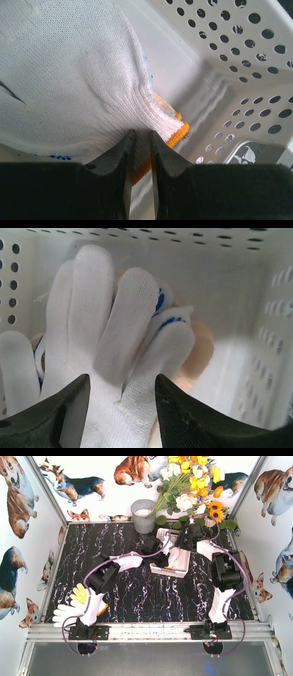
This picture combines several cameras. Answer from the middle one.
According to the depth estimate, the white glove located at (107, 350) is 15.3 centimetres from the camera.
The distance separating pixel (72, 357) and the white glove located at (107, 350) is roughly 2.9 centimetres.
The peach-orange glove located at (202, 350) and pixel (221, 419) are 7.7 centimetres apart.
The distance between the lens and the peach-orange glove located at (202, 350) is 15.6 centimetres.
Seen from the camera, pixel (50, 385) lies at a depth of 17.8 centimetres.
